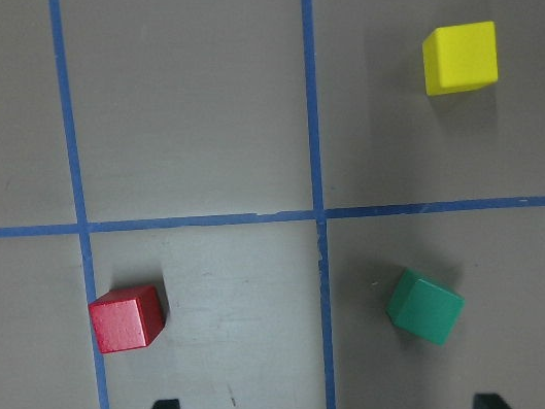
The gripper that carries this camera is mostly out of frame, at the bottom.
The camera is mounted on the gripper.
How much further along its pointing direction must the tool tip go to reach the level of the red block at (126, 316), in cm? Roughly 27.4 centimetres ahead of the tips.
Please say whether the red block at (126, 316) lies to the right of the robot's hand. no
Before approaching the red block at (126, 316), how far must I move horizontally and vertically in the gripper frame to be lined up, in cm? Move the gripper 16.1 centimetres to the left and 4.8 centimetres down.
